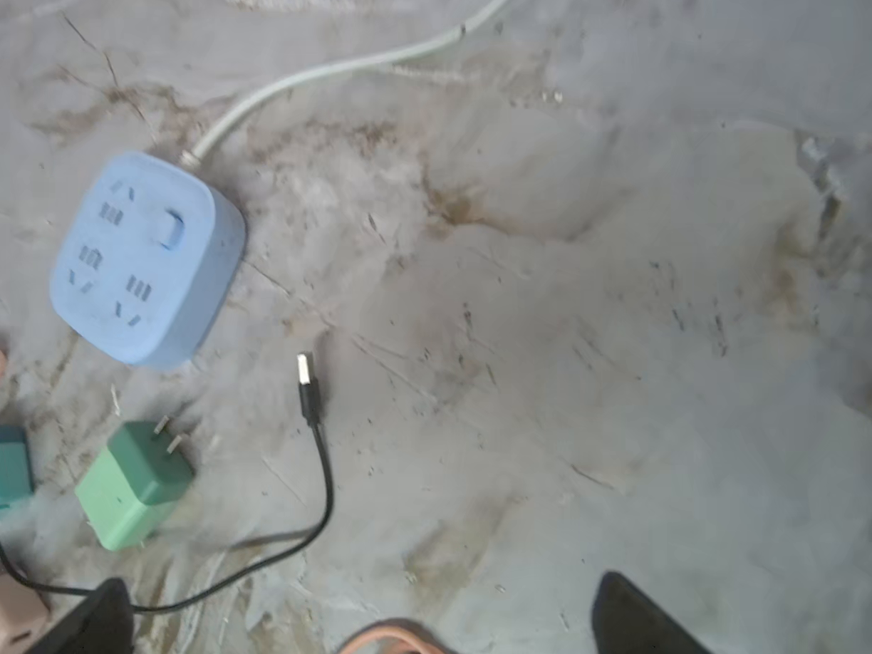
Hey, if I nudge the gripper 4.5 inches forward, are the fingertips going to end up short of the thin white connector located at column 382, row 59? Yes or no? Yes.
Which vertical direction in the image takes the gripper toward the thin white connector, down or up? Up.
